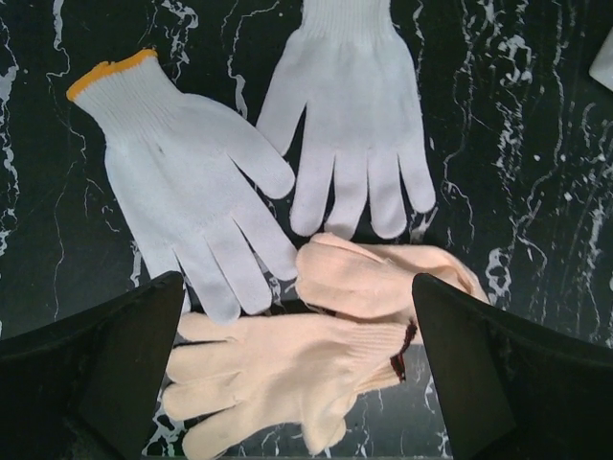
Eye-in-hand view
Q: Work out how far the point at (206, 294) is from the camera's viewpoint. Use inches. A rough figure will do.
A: Around 12 in.
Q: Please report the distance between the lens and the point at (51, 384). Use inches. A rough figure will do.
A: Around 3 in.
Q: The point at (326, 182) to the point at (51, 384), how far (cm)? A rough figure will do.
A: Around 26 cm.
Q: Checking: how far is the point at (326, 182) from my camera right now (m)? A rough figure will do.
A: Around 0.31 m.
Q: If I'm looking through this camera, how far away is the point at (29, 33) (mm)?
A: Around 285 mm.
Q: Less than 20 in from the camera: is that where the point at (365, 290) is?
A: Yes.
